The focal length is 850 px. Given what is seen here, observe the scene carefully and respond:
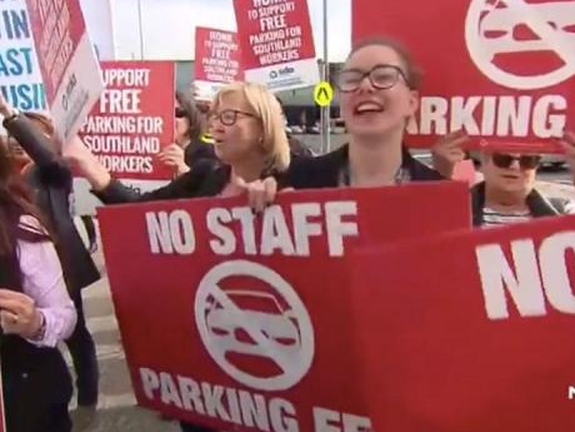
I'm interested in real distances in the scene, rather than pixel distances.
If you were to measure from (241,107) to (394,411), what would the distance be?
4.53 feet

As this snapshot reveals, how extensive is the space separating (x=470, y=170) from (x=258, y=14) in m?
7.09

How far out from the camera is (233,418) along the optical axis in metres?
2.30

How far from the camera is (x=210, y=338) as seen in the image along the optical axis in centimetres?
232

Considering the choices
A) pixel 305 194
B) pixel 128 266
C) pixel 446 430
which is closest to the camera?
pixel 446 430

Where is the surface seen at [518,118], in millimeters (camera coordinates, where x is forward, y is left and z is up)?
(2101, -572, 242)

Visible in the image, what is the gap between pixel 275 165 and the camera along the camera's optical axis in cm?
274

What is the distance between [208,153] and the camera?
5.18m

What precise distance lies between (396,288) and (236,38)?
9136 millimetres

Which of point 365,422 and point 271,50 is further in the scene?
point 271,50

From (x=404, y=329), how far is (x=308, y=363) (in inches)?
21.5

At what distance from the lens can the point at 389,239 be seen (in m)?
1.91

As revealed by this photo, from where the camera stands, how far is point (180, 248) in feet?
7.58

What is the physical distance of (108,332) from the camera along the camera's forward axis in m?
6.43

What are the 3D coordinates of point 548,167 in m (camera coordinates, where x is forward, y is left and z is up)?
(24.26, -7.46, 1.39)

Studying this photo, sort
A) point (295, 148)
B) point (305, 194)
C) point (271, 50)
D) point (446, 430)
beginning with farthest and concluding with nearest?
1. point (271, 50)
2. point (295, 148)
3. point (305, 194)
4. point (446, 430)

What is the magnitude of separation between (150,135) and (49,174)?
108 inches

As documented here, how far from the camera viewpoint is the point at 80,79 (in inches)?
102

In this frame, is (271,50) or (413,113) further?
(271,50)

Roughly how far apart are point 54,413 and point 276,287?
71 centimetres

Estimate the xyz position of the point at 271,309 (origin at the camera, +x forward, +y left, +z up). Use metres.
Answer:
(2.19, 0.04, -0.24)

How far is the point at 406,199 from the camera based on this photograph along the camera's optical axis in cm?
186

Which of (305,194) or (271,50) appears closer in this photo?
(305,194)
